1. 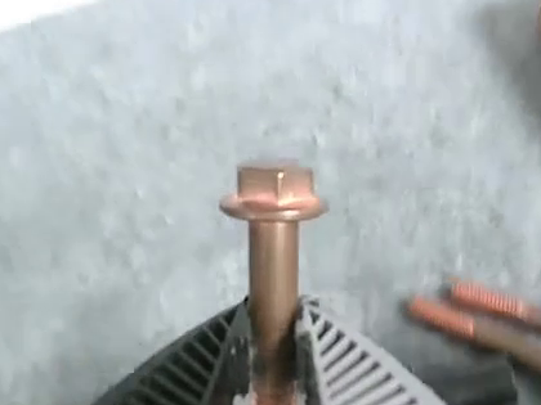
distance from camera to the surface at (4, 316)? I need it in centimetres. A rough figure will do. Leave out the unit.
25
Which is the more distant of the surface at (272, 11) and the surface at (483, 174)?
surface at (272, 11)
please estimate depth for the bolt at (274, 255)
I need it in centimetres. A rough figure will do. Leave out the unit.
11
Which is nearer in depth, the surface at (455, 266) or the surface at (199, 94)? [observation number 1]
surface at (455, 266)
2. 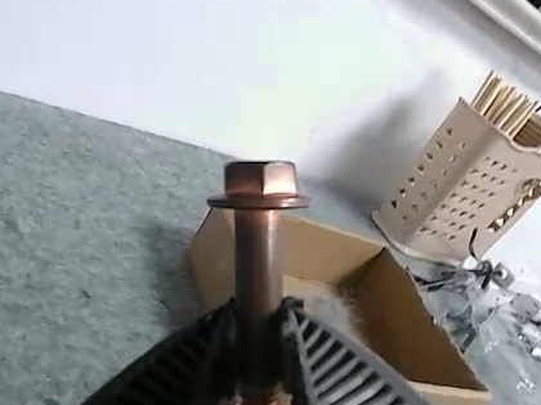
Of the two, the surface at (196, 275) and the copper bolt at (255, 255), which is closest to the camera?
copper bolt at (255, 255)
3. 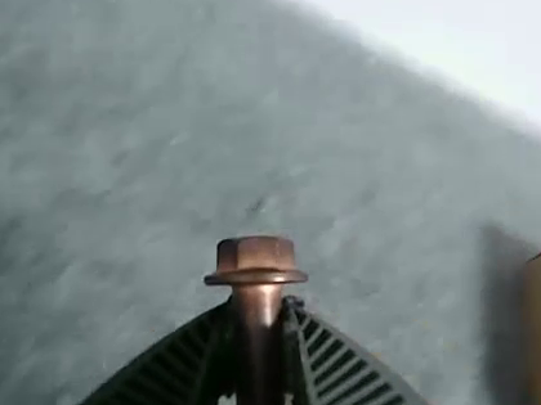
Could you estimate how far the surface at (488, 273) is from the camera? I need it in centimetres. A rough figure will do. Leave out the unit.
34
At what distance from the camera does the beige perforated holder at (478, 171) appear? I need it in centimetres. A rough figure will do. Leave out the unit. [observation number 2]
57
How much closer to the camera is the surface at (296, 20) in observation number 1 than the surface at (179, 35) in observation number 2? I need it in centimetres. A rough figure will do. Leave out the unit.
14
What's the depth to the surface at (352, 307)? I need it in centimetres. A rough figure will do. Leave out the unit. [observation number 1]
23
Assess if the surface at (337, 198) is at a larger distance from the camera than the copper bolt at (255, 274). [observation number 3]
yes
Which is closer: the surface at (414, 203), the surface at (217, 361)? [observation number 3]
surface at (217, 361)
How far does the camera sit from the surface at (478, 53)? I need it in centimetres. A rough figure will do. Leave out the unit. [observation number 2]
64
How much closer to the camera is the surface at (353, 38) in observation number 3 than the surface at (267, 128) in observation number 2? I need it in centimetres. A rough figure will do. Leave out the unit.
15
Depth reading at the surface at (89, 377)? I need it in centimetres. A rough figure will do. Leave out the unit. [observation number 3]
20
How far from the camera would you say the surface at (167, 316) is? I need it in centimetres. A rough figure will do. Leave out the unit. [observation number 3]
23
